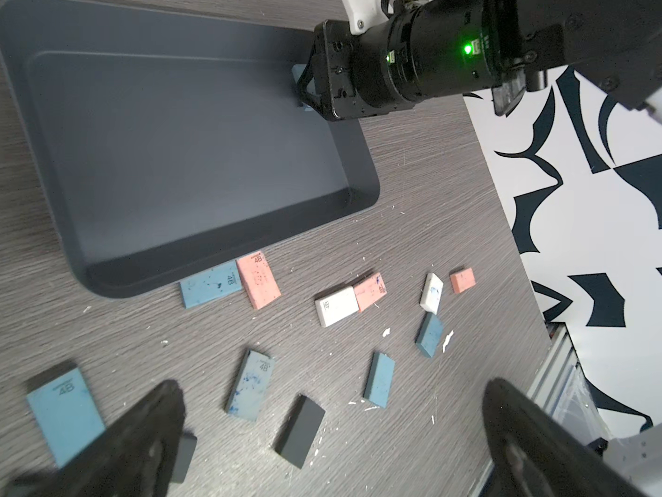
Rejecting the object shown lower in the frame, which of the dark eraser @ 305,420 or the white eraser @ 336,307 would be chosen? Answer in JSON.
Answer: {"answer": "the white eraser"}
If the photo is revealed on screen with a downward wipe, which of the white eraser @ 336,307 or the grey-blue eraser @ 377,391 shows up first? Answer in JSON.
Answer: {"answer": "the white eraser"}
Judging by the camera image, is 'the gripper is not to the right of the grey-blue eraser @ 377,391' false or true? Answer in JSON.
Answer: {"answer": "true"}
